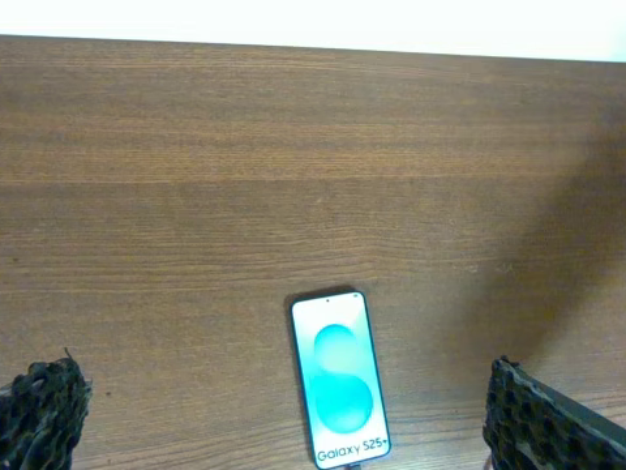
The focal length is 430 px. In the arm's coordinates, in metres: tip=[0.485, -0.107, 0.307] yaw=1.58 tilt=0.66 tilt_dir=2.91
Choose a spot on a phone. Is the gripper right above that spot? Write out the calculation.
Phone: at (333, 332)
Going straight down, the gripper lands at: (231, 331)
Error right in the picture ≈ 0.097 m
Error up in the picture ≈ 0.001 m
Picture right, in the arm's axes = (cos(yaw), sin(yaw)) = (cos(1.58), sin(1.58)) = (-0.009, 1.000)
Picture up, in the arm's axes = (-sin(yaw), cos(yaw)) = (-1.000, -0.009)
Move = error right * picture right + error up * picture up = 0.097 * (-0.009, 1.000) + 0.001 * (-1.000, -0.009) = (-0.002, 0.097) m
New position = tip + move = (0.485, -0.107) + (-0.002, 0.097) = (0.483, -0.010) m
Distance to move = sqrt((-0.002)^2 + 0.097^2) = 0.097 m
Lined up (within 0.02 m)? 0.097 >= 0.02, so no
